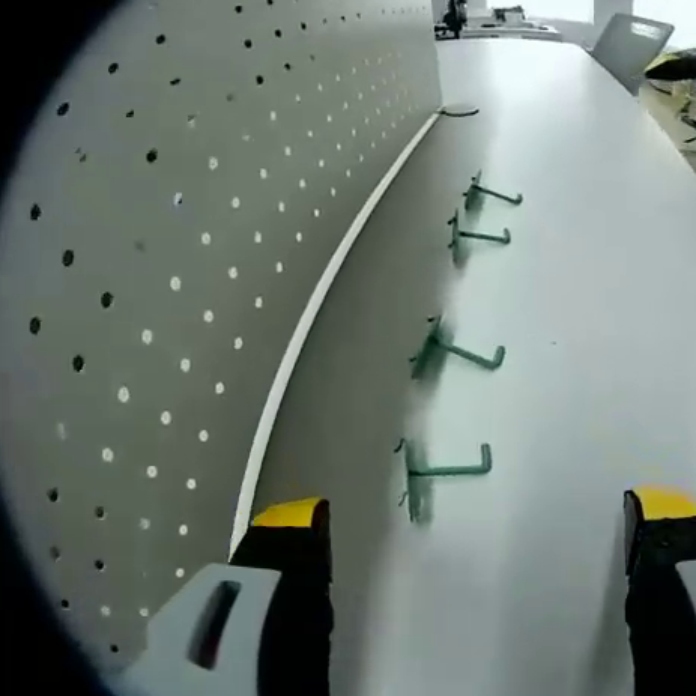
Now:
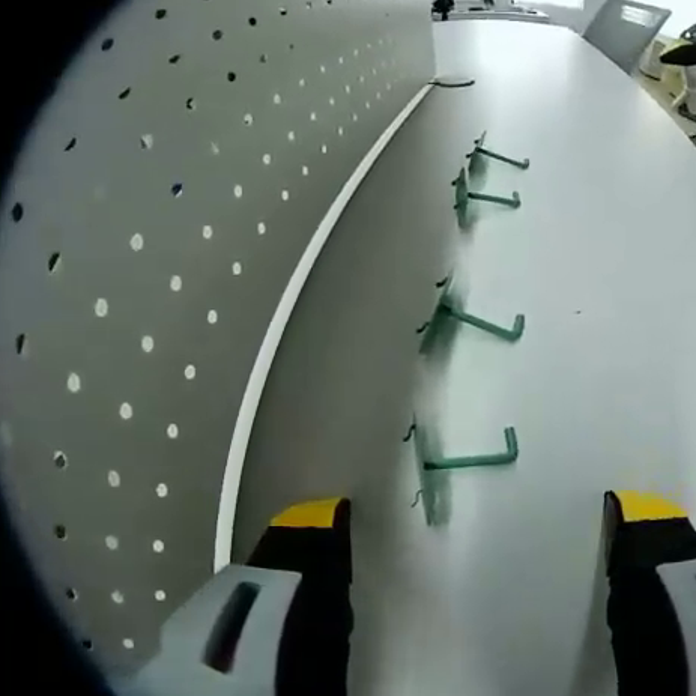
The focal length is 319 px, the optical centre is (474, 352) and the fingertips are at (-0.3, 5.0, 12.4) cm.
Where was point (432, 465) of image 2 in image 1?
[417, 473]
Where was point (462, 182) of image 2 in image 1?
[456, 221]
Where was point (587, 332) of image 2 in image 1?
[562, 360]
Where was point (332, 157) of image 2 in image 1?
[341, 197]
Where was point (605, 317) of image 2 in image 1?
[580, 347]
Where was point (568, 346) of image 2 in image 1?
[544, 373]
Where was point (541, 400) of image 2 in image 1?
[515, 420]
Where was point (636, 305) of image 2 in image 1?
[613, 334]
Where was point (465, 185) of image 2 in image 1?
[458, 225]
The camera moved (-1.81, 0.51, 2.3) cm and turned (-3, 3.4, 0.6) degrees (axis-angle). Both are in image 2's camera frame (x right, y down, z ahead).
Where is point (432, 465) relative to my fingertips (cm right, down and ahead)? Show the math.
Same point in image 1: (417, 473)
Lens distortion: too large to triangulate
Estimated depth ≈ 12.6 cm
Right of the camera ≈ -1.7 cm
Down from the camera ≈ 4.7 cm
From the fingertips = (right, down, depth) - fingertips = (-1.7, 4.7, 12.6) - (-0.3, 5.0, 12.4) = (-1.4, -0.3, 0.2) cm
If I closed now, would that point be between the fingertips? yes
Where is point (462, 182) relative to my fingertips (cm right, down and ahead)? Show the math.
Same point in image 1: (456, 221)
Lens distortion: large, but it mostly cancels out here
With the camera's turn undone = (456, 221) rotated by (3, -3.4, -0.6) degrees = (435, 201)
Shift in x = 435 - 462 = -27 px
Pixels from centre = 435 - 474 = -39 px
Depth = (focal length · move right - pixels from centre · move ahead) / shift = (319 · (-1.81) - (-39) · 2.3) / (-27) = (-577.39 - (-89.7)) / (-27) = -487.69 / (-27) = 18.1 cm
Right of the camera ≈ -0.8 cm
Down from the camera ≈ -10.7 cm
From the fingertips = (right, down, depth) - fingertips = (-0.8, -10.7, 18.1) - (-0.3, 5.0, 12.4) = (-0.5, -15.7, 5.7) cm
If I closed now, would that point be between the fingertips? no
